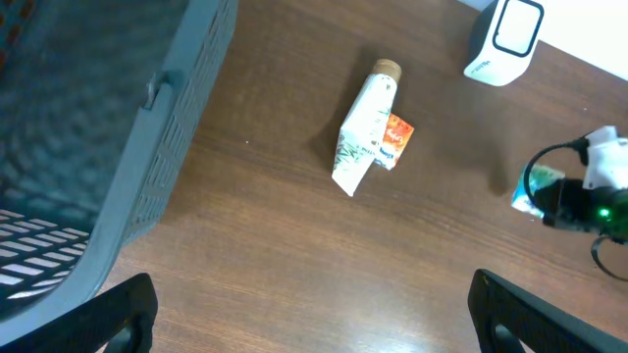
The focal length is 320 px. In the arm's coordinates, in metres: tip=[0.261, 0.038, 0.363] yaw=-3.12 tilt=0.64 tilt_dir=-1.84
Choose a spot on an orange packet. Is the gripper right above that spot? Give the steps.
Orange packet: at (397, 133)
Going straight down, the gripper lands at: (259, 239)
Gap right in the picture ~ 0.208 m
Gap up in the picture ~ 0.165 m
Picture right, in the arm's axes = (cos(yaw), sin(yaw)) = (cos(-3.12), sin(-3.12)) = (-1.000, -0.022)
Picture up, in the arm's axes = (-sin(yaw), cos(yaw)) = (0.022, -1.000)
Move = gap right * picture right + gap up * picture up = 0.208 * (-1.000, -0.022) + 0.165 * (0.022, -1.000) = (-0.204, -0.170) m
Target = tip + move = (0.261, 0.038) + (-0.204, -0.170) = (0.057, -0.132) m
Distance to move = sqrt((-0.204)**2 + (-0.170)**2) = 0.266 m
Lined up (within 0.02 m)? 0.266 >= 0.02, so no
